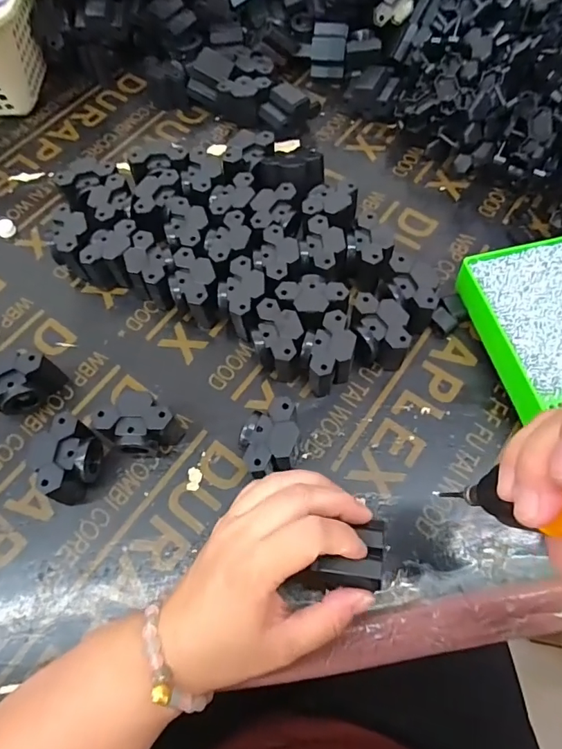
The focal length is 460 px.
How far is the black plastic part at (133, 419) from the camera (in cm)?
35.1
